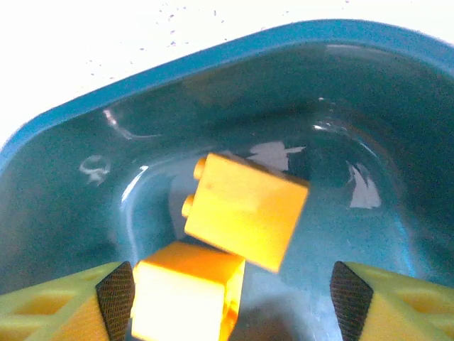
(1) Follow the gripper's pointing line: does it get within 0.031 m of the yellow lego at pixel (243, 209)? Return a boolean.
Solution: true
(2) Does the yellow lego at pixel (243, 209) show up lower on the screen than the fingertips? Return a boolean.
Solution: false
